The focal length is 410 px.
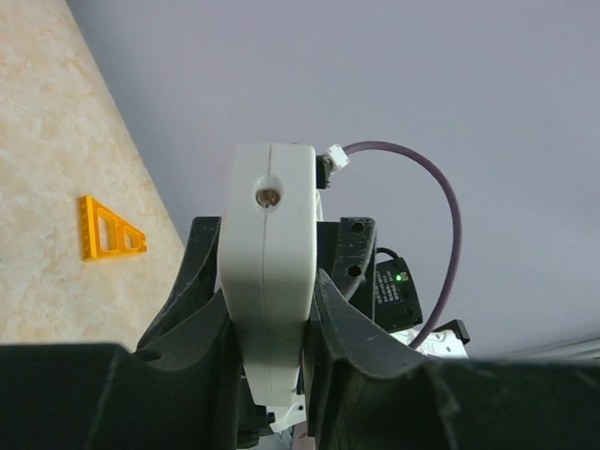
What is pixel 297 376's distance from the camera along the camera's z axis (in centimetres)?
13.7

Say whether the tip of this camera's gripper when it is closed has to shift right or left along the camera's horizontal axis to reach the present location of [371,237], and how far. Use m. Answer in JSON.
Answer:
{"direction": "right", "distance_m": 0.051}

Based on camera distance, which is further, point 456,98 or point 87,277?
point 456,98

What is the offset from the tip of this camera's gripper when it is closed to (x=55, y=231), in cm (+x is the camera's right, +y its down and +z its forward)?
(-30.8, -1.1, 35.6)

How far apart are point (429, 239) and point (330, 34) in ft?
1.39

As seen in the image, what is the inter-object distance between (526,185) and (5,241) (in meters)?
0.81

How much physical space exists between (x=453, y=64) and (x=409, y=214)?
0.27m

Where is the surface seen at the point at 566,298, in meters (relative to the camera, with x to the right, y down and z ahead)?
(0.511, 0.141, 0.800)

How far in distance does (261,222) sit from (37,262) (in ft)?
1.60

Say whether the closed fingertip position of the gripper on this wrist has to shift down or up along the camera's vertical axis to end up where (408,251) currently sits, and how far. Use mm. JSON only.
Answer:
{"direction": "down", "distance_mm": 33}

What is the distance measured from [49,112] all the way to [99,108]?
12.9 cm

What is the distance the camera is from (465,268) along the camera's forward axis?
80.7 cm

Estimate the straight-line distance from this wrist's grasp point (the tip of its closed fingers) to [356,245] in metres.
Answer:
0.10

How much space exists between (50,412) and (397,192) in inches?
30.71

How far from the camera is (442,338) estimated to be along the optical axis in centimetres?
49.6

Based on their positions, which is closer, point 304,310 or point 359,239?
point 304,310

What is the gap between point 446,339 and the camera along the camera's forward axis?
50.0 cm

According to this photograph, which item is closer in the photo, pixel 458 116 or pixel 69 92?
pixel 69 92

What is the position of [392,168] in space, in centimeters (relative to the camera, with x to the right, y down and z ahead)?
(17.1, -10.6, 76.9)

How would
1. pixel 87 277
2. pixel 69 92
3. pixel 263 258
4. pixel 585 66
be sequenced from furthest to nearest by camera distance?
pixel 585 66, pixel 69 92, pixel 87 277, pixel 263 258

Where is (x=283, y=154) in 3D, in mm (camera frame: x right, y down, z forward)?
(-4, -16, 91)

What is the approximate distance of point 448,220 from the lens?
784 millimetres

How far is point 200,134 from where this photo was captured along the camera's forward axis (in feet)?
2.60

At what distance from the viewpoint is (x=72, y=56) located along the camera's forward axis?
2.169ft

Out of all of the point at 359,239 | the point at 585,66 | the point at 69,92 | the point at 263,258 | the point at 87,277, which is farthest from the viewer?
the point at 585,66

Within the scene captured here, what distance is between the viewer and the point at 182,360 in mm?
71

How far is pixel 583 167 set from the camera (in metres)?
0.73
